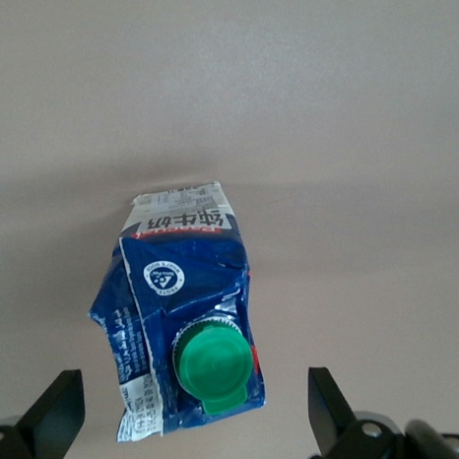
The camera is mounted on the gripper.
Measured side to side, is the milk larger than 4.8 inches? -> nope
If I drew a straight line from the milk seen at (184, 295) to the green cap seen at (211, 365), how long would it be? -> 1.2 inches
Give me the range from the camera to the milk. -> 6.1 inches
